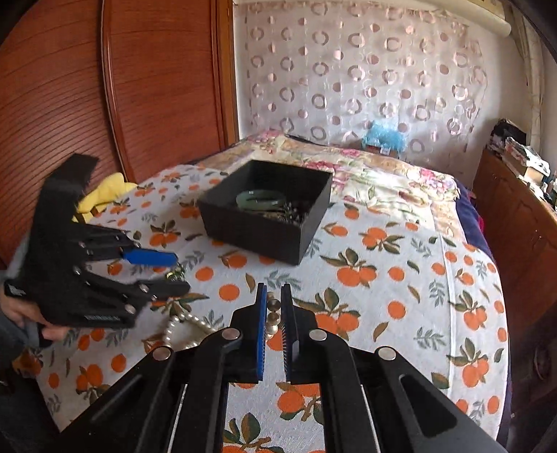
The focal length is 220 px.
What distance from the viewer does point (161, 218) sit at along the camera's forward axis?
1.035ft

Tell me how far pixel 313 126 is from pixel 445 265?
201.8cm

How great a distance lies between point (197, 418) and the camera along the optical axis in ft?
0.129

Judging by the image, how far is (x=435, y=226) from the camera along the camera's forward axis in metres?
0.733

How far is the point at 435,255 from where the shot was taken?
0.790 feet

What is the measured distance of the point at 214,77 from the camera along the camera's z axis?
3.515 feet

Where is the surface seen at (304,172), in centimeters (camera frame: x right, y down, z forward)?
(3.6, -7.5, 30.2)

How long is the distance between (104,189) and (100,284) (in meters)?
0.610

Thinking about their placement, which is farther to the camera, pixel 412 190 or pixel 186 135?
pixel 186 135

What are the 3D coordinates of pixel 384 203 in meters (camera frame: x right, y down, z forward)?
(0.443, -0.098, 0.852)

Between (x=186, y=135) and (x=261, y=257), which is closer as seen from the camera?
(x=261, y=257)

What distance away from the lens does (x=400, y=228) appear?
0.282m

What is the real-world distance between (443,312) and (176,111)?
1245 millimetres

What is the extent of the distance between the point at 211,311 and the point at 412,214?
0.866m

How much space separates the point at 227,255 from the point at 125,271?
13.8 cm

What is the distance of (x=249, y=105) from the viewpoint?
2085mm

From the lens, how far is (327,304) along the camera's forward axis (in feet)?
0.656

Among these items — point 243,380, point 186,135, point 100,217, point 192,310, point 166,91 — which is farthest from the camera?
point 186,135

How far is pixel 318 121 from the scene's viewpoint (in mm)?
1923

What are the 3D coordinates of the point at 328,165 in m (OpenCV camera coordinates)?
(0.273, -0.330, 1.157)

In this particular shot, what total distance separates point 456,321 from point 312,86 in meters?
2.093

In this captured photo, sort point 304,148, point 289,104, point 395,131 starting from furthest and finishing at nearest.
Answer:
point 289,104 → point 395,131 → point 304,148

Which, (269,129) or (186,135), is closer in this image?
(186,135)
